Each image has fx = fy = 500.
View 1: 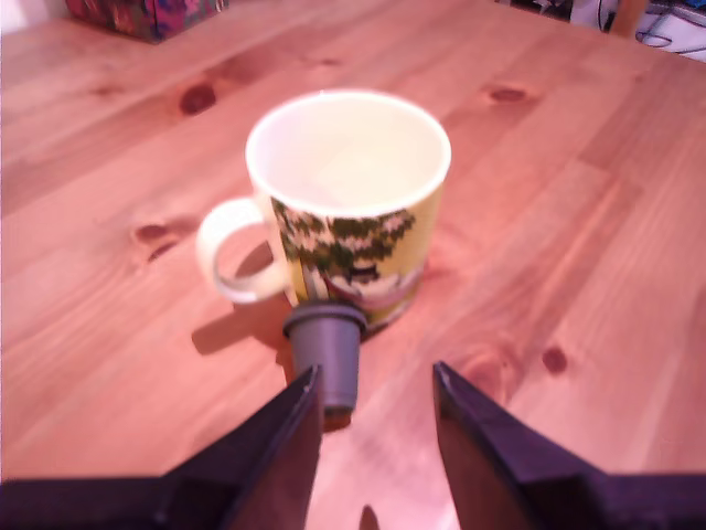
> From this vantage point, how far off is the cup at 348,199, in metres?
The distance from the camera to the cup at 348,199 is 0.264 m.
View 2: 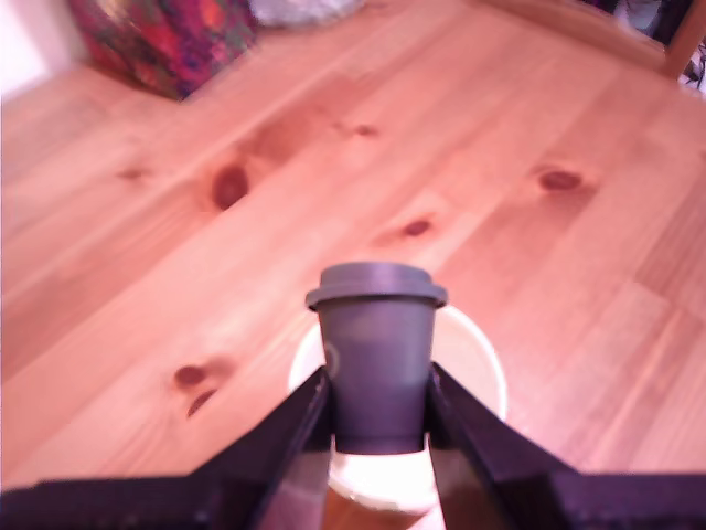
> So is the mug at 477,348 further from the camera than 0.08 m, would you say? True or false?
true
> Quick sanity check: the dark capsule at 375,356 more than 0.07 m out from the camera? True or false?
true
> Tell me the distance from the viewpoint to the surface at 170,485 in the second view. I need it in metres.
From where the picture was taken, the surface at 170,485 in the second view is about 0.055 m away.
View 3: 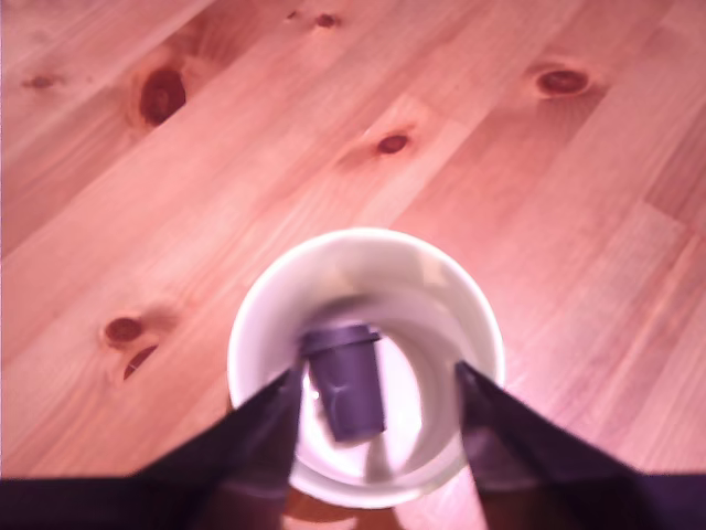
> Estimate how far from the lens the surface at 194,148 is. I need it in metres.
The distance between the camera and the surface at 194,148 comes out to 0.276 m.
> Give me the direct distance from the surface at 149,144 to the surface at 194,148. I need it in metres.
The segment joining the surface at 149,144 and the surface at 194,148 has a length of 0.025 m.
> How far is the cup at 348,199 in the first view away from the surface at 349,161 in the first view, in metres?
The 3D distance between the cup at 348,199 in the first view and the surface at 349,161 in the first view comes to 0.024 m.
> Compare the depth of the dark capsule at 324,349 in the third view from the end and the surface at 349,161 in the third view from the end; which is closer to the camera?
Between the dark capsule at 324,349 in the third view from the end and the surface at 349,161 in the third view from the end, the lens is nearest to the dark capsule at 324,349 in the third view from the end.
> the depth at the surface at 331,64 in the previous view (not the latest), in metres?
The distance between the lens and the surface at 331,64 in the previous view (not the latest) is 0.433 m.
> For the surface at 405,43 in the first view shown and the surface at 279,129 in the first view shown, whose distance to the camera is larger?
Of the two, the surface at 405,43 in the first view shown and the surface at 279,129 in the first view shown, the farther is the surface at 405,43 in the first view shown.
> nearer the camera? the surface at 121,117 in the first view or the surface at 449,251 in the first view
Checking the surface at 121,117 in the first view against the surface at 449,251 in the first view, the one with less depth is the surface at 449,251 in the first view.
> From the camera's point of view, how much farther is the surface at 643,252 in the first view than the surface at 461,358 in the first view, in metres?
Taking the surface at 461,358 in the first view as the reference, the surface at 643,252 in the first view is farther away by 0.045 m.
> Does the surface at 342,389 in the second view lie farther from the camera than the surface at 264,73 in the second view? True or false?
false
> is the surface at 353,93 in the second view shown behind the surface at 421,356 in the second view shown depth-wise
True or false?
true
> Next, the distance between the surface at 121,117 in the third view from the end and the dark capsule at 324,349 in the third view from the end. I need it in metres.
The 3D distance between the surface at 121,117 in the third view from the end and the dark capsule at 324,349 in the third view from the end comes to 0.264 m.
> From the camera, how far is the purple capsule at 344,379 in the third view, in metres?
The distance between the camera and the purple capsule at 344,379 in the third view comes out to 0.202 m.
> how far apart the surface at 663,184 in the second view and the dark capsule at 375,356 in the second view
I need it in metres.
Between the surface at 663,184 in the second view and the dark capsule at 375,356 in the second view, the distance is 0.324 m.
